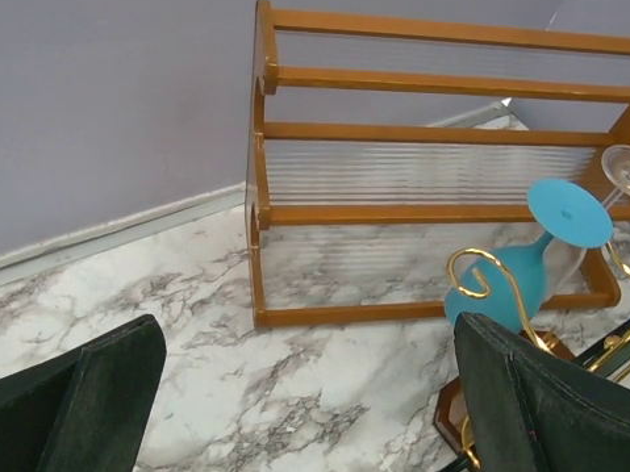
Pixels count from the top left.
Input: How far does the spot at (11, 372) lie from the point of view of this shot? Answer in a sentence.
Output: The spot at (11, 372) lies at roughly 54.1 cm from the camera.
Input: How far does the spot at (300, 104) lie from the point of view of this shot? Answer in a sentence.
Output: The spot at (300, 104) lies at roughly 67.0 cm from the camera.
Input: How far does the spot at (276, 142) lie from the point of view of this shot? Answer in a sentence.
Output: The spot at (276, 142) lies at roughly 60.3 cm from the camera.
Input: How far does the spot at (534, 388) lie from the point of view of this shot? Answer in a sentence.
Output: The spot at (534, 388) lies at roughly 9.1 cm from the camera.
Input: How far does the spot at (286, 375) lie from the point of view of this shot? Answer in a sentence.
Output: The spot at (286, 375) lies at roughly 58.0 cm from the camera.
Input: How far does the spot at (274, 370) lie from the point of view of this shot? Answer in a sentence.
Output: The spot at (274, 370) lies at roughly 58.1 cm from the camera.
